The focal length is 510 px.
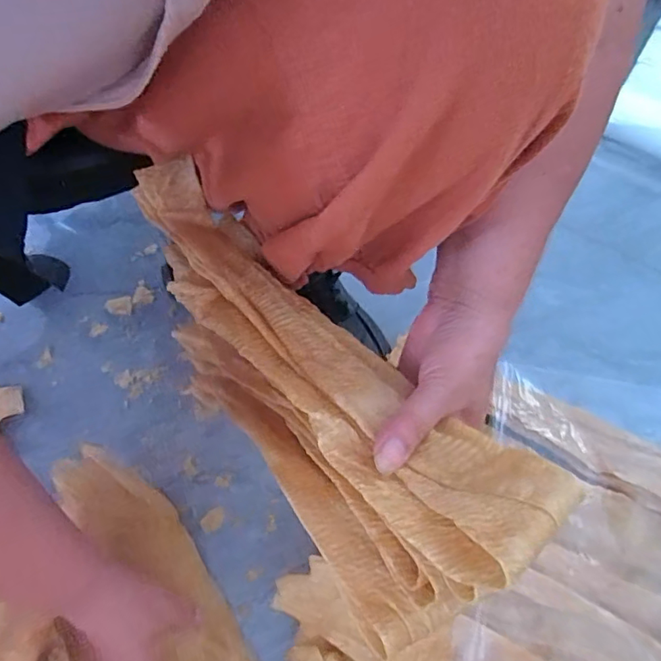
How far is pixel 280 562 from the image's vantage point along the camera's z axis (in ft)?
1.54

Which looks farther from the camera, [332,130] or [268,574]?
[268,574]

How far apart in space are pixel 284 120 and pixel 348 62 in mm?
41

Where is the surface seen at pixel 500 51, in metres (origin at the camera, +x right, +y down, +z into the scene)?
(0.057, -0.093, 0.169)

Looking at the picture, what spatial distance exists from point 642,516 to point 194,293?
0.42 m

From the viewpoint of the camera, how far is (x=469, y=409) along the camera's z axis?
1.019ft

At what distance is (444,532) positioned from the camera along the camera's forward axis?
0.24 meters

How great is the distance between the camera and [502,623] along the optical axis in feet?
1.30

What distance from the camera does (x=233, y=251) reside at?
37.8 centimetres

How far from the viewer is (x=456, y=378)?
0.29 meters

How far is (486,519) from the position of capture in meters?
0.22

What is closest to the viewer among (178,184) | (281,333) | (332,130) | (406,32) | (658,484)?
(406,32)

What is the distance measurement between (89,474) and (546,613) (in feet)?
1.30

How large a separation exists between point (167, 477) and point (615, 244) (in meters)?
0.61

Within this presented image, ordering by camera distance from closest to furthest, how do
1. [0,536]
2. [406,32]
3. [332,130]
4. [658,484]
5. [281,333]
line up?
[406,32] < [332,130] < [0,536] < [281,333] < [658,484]

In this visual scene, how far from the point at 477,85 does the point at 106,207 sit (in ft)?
2.01

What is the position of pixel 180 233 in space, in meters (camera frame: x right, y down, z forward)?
(-0.109, -0.071, 0.371)

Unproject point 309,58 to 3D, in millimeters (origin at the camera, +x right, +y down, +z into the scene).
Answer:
(-8, -99, 185)

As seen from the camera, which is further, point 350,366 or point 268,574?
point 268,574

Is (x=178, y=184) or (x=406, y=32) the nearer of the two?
(x=406, y=32)

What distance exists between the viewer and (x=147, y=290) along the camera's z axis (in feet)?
2.01

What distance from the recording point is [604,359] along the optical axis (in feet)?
1.83

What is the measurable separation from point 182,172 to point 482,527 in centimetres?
30.6
